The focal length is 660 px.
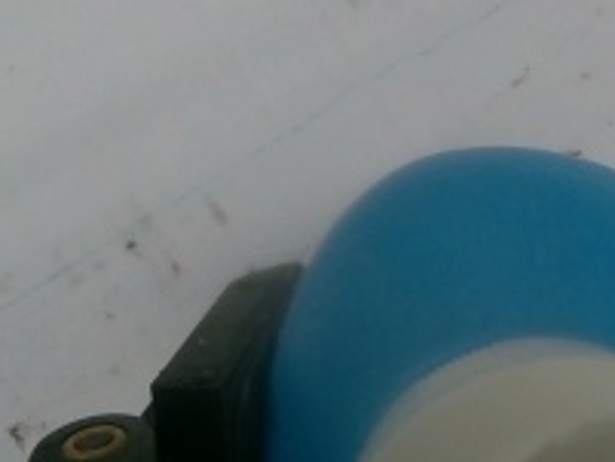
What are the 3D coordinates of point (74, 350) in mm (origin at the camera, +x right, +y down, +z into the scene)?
(-78, 41, 239)

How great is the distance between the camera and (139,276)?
23.7 centimetres

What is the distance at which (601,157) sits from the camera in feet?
0.711

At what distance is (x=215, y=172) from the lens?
23.5cm

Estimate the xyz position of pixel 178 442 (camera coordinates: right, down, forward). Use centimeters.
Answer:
(-1.4, 2.4, 7.6)

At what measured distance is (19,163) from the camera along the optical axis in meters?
0.244

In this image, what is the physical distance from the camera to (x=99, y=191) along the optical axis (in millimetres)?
240

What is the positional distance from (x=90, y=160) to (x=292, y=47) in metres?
0.079

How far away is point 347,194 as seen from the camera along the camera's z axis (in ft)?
0.750

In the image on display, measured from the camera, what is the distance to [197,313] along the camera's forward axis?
233 mm

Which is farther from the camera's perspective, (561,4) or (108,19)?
(108,19)

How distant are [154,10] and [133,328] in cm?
10.9

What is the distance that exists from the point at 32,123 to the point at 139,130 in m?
0.037

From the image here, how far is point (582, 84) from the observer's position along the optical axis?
8.60 inches

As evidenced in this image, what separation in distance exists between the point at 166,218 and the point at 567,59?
0.148 meters

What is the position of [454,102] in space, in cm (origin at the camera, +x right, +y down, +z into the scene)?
(5.1, -4.4, 22.4)

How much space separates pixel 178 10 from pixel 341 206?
8.6cm

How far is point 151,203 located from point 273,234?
0.141 feet

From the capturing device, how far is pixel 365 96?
0.750 ft

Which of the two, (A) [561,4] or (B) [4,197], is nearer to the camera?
(A) [561,4]

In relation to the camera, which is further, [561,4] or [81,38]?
[81,38]
